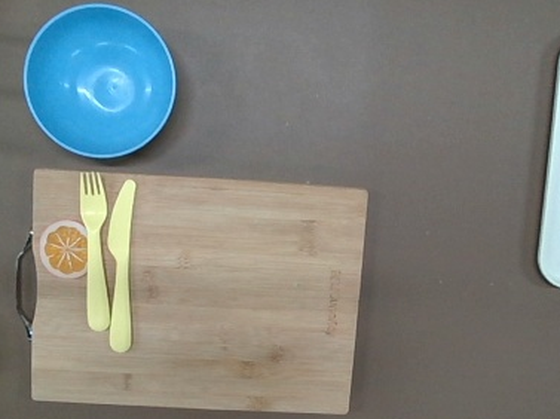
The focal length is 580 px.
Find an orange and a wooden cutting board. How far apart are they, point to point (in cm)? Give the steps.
Orange: at (64, 236), depth ~ 56.8 cm
Wooden cutting board: at (247, 266), depth ~ 58.3 cm
Difference across the image ~ 18.3 cm
Depth difference = 58.3 - 56.8 = 1.5 cm
Straight-line distance = sqrt(difference across the image**2 + depth difference**2) = sqrt(18.3**2 + 1.5**2) = 18.4 cm
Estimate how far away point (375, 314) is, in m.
0.61
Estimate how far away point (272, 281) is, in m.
0.59
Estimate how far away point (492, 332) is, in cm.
61.9
